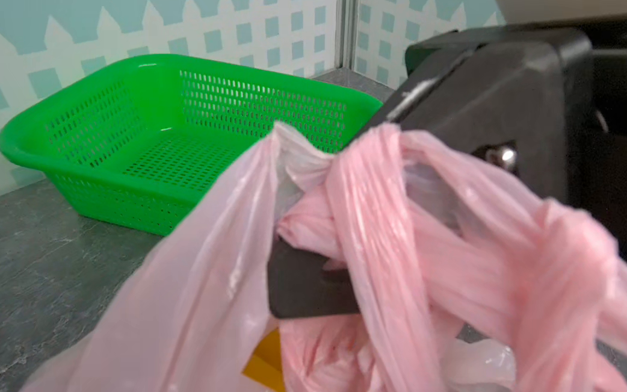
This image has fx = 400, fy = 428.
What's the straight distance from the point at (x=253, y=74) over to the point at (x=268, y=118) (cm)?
6 cm
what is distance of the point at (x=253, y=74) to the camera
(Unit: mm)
580 mm
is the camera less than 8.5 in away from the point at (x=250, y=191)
yes
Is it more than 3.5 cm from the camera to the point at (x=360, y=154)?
yes
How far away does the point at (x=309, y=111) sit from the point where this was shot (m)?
0.57 m
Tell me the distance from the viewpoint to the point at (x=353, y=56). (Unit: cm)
91 cm
